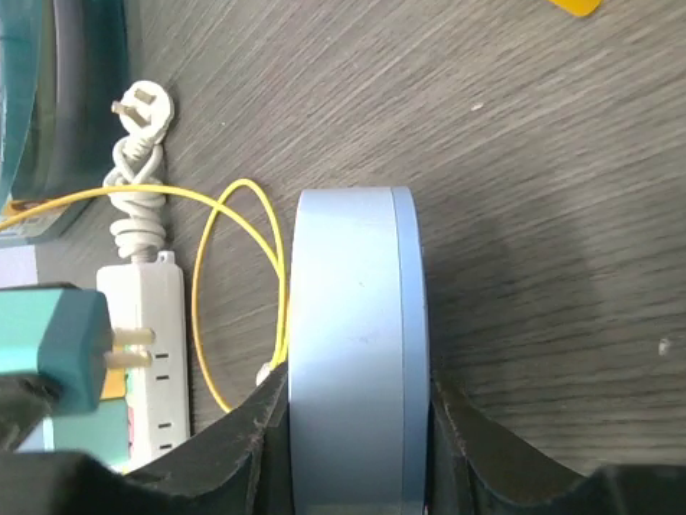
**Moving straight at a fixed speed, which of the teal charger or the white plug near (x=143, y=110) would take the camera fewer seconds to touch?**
the teal charger

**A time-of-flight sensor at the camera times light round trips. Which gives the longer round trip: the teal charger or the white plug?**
the white plug

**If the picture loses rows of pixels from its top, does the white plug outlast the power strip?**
no

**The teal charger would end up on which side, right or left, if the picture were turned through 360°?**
left

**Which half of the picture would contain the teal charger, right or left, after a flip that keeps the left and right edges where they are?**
left

